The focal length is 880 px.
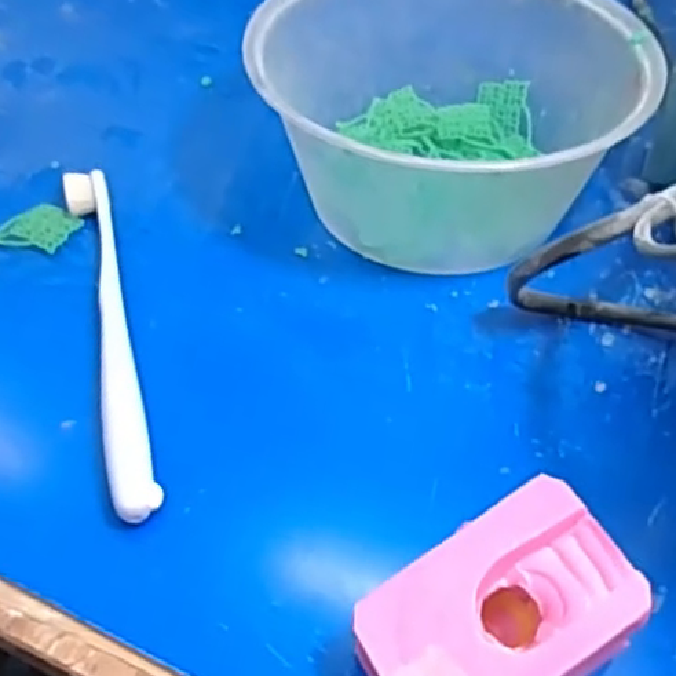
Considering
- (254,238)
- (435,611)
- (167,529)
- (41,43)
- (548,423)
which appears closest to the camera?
(435,611)

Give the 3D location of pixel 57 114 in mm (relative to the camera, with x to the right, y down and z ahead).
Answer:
(-144, -115, 455)

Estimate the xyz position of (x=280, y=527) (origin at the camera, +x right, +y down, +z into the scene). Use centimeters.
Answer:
(-1.9, 6.3, 29.6)

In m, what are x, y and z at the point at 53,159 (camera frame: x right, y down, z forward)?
(-0.137, -0.086, 0.426)

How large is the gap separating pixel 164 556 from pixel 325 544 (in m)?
0.052

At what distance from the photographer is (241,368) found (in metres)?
0.340

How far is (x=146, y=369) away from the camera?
0.330 metres

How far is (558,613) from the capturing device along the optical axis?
23.6 centimetres

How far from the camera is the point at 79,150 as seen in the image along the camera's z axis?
0.431 m

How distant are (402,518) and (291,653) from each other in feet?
0.193

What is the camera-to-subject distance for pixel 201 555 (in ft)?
0.944

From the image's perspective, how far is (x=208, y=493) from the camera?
0.302 meters

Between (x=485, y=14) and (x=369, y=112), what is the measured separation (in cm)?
7.2

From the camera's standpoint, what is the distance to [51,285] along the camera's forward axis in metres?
0.369

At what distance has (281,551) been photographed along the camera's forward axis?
11.41 inches

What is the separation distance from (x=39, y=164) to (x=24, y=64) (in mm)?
95

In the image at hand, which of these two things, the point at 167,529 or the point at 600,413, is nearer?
the point at 167,529

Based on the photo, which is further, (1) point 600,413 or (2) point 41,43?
(2) point 41,43

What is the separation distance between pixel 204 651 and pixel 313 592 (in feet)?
0.123

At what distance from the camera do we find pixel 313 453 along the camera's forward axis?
318 mm

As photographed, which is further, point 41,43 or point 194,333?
point 41,43

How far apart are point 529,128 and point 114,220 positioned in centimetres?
20.2

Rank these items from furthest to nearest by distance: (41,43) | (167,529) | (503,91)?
1. (41,43)
2. (503,91)
3. (167,529)
